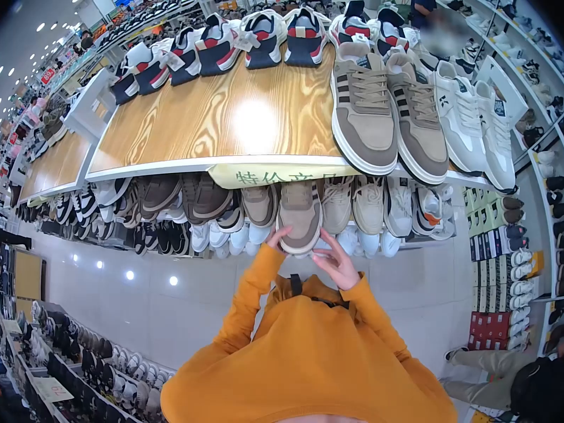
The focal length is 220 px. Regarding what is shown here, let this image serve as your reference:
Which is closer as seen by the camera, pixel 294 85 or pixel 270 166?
pixel 270 166

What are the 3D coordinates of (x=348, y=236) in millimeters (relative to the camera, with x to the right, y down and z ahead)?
(303, 111, 955)

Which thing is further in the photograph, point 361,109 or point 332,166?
point 332,166

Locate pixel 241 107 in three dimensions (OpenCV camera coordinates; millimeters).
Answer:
(-83, -218, 410)

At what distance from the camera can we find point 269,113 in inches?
15.64

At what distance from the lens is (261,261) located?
44.5 cm

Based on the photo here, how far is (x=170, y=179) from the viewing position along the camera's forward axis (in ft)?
2.075

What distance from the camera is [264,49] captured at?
392 mm

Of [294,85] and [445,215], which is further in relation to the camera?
[445,215]

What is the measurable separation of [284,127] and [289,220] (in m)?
0.192

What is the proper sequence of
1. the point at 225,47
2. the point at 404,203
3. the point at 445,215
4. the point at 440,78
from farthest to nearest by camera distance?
the point at 445,215 > the point at 404,203 > the point at 225,47 > the point at 440,78

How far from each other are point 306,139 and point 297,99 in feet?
0.353

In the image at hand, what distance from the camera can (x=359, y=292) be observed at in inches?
16.18

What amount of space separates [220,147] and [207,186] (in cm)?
21.6

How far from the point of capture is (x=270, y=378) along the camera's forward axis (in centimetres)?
20.2

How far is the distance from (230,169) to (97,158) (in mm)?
438

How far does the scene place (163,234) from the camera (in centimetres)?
106.6

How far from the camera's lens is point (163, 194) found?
60.5cm

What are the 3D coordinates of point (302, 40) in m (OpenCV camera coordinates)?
(0.050, -0.386, 0.372)

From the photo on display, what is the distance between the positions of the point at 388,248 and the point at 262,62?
0.921 m

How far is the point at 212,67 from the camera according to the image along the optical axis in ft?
1.397

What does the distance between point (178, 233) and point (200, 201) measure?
2.174 feet

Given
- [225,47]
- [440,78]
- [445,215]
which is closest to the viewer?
[440,78]
